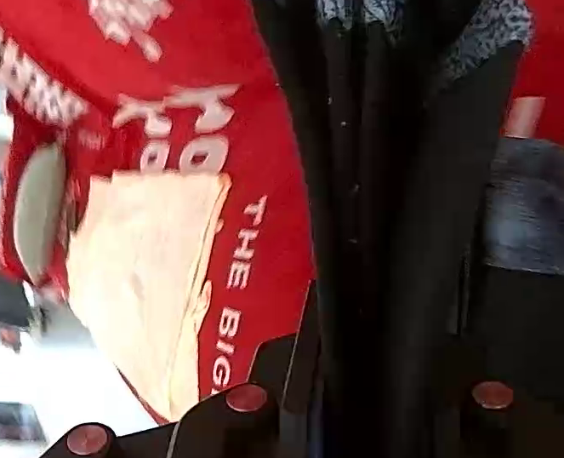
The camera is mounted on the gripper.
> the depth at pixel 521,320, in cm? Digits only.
22.6
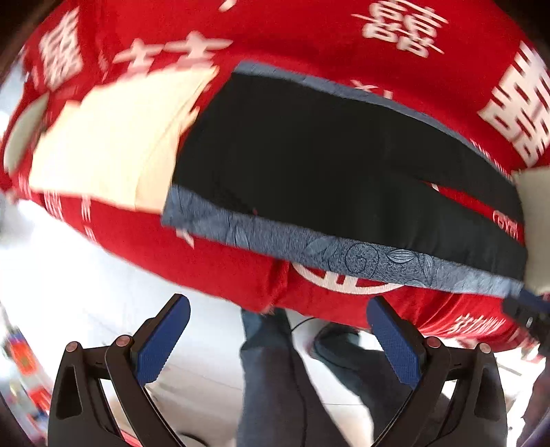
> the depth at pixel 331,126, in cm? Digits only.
26.2
